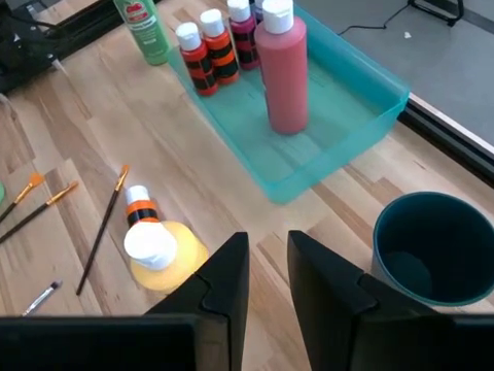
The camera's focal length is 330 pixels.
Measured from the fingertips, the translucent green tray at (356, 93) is 14.4 inches away.
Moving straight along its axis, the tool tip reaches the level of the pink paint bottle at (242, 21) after 14.7 inches.
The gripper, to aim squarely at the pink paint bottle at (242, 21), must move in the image up.
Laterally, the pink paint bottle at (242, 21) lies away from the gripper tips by 0.4 inches left.
